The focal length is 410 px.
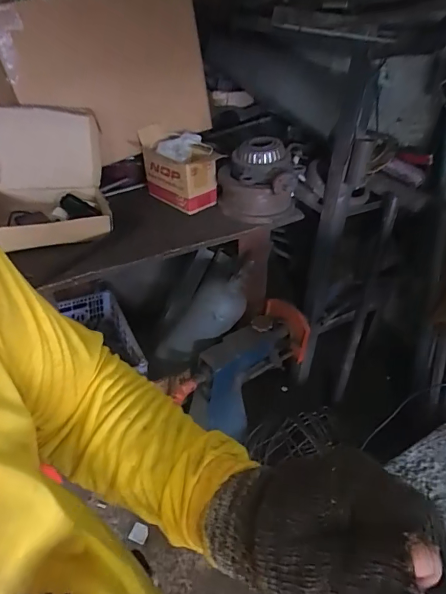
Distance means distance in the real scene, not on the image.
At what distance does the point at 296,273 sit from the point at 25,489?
1417mm

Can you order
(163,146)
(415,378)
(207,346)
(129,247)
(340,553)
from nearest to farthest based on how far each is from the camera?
(340,553) < (129,247) < (163,146) < (207,346) < (415,378)

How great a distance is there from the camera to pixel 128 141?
116.2 centimetres

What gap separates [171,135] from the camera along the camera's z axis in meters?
1.228

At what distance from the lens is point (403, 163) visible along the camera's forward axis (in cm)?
126.3

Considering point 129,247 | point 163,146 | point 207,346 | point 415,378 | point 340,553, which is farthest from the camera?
point 415,378

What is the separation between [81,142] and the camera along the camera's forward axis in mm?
1081

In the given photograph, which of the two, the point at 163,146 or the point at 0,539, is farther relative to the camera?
the point at 163,146

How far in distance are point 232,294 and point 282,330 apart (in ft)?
0.762

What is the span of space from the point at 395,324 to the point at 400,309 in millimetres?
73

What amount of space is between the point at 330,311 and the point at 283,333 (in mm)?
199

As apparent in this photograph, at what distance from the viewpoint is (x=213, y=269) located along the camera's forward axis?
130.0 centimetres

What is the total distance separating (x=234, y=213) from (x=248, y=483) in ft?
3.192

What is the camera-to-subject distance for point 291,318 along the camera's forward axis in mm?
1316

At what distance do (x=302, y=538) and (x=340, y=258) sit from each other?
4.148 ft

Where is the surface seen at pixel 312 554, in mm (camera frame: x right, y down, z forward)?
(41, 118, 186)

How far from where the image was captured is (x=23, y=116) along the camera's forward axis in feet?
3.331

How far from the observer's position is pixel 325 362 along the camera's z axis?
146.9cm

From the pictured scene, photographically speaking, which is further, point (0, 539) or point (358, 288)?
point (358, 288)

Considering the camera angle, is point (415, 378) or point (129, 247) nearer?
point (129, 247)

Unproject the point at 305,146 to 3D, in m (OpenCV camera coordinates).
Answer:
(0.269, -0.491, 1.328)

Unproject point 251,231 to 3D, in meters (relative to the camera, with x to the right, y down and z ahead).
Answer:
(0.078, -0.180, 1.115)

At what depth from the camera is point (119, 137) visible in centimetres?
116.8
